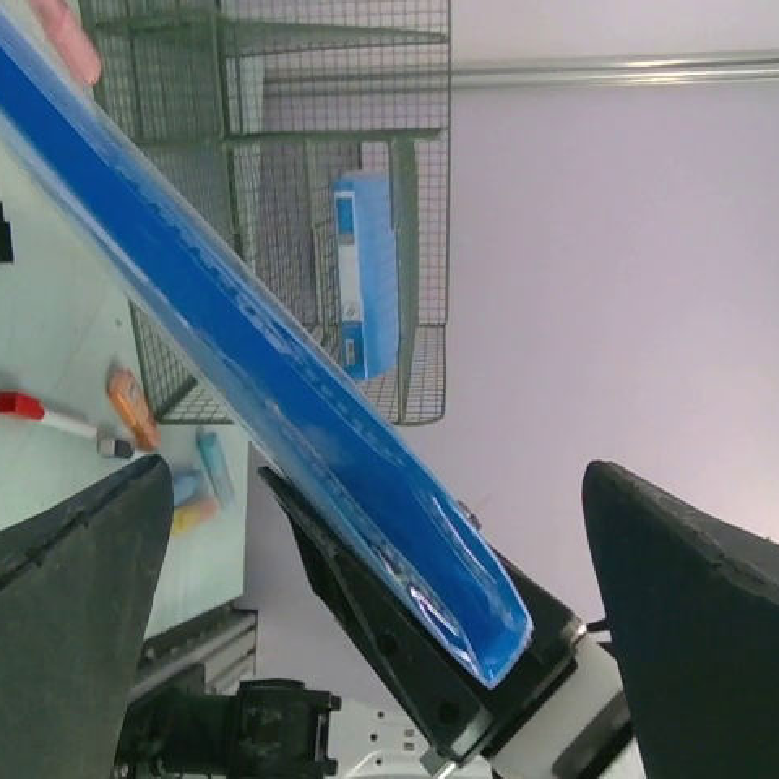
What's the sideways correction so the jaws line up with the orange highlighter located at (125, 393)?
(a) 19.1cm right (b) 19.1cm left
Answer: b
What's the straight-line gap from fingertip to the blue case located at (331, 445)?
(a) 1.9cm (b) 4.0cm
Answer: a
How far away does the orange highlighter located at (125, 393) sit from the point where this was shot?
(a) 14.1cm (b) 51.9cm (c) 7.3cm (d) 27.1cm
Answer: b
